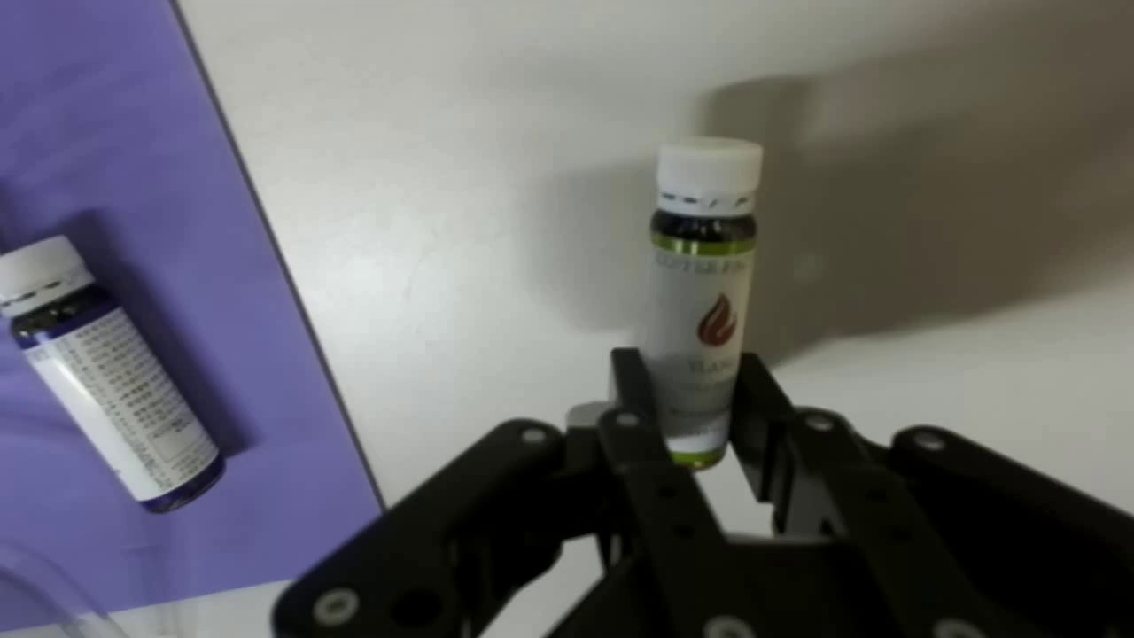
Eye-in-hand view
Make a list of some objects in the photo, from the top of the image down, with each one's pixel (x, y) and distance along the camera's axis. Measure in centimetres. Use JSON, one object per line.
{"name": "purple mat", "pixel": [113, 141], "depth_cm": 16.6}
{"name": "clear plastic object", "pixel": [36, 581], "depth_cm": 22.5}

